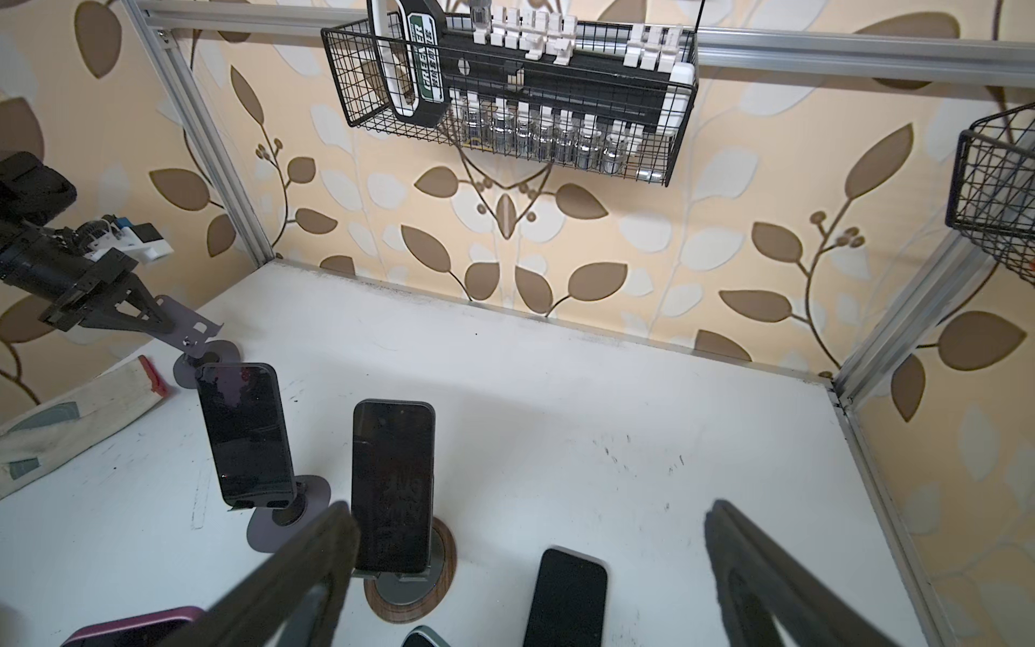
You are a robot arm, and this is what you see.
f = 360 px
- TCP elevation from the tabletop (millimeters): 339
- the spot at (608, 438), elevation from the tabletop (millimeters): 0
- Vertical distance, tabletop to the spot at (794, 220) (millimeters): 228
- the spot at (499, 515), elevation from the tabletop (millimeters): 0
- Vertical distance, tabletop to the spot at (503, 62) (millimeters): 394
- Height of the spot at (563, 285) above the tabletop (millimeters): 61
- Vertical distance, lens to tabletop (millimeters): 438
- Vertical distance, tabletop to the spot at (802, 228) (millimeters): 219
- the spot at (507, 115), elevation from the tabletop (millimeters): 351
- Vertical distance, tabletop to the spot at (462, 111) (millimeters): 349
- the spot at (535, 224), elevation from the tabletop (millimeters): 163
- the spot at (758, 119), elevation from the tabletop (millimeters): 339
